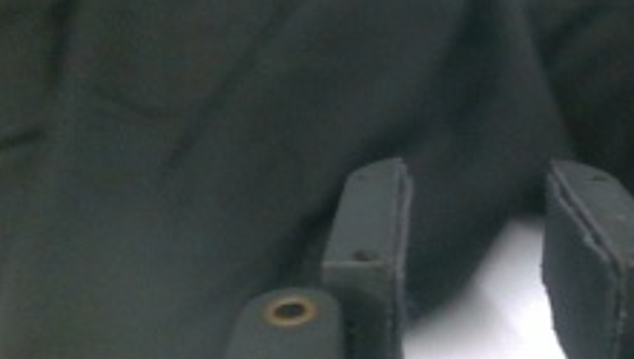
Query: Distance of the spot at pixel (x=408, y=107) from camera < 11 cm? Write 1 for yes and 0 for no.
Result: 0
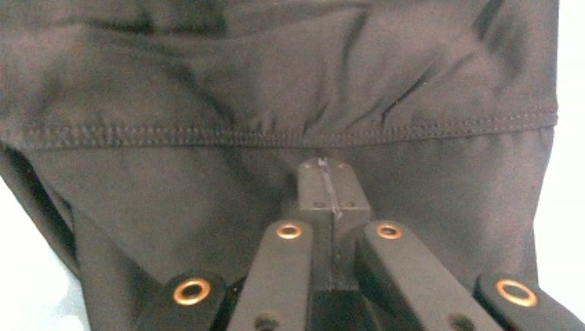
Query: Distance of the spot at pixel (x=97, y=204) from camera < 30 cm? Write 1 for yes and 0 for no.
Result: 1
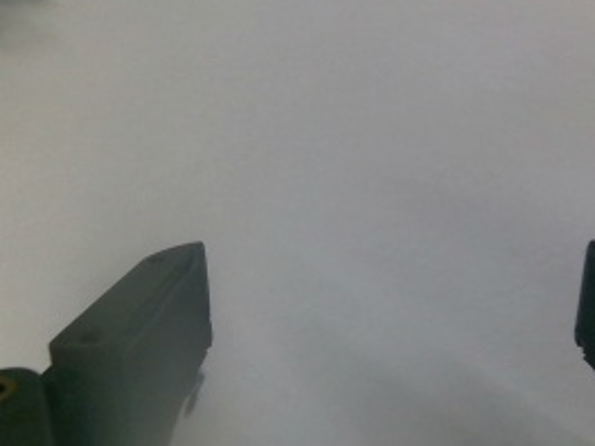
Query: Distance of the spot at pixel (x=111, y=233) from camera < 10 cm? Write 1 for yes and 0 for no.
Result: 0
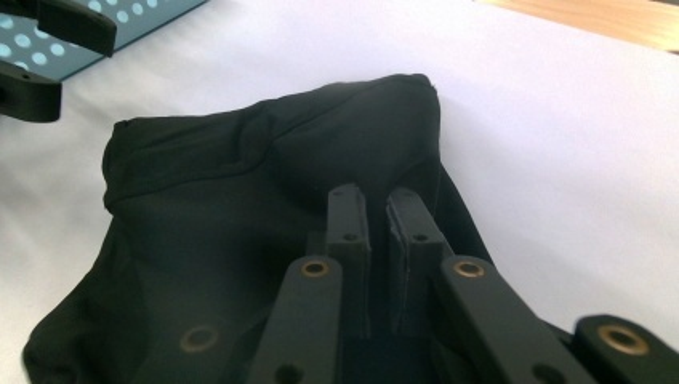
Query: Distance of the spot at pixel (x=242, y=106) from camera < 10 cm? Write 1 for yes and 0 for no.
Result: 0
